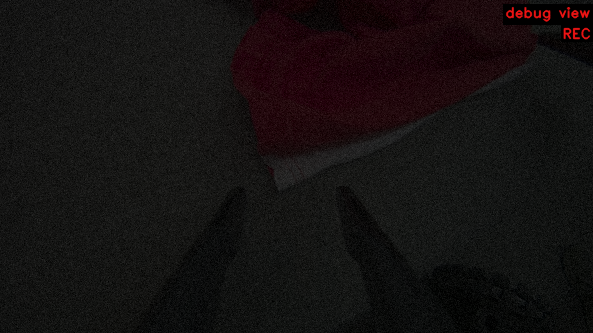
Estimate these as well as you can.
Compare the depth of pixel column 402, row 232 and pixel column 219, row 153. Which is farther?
Pixel column 402, row 232
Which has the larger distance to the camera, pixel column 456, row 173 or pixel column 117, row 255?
Pixel column 456, row 173
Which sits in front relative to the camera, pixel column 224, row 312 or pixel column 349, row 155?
Pixel column 224, row 312
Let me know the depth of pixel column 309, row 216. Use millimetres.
130mm
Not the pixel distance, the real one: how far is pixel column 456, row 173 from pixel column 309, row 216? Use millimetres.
124mm
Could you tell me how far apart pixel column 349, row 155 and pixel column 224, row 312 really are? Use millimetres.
106mm
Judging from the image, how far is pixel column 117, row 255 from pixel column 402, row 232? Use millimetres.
157mm
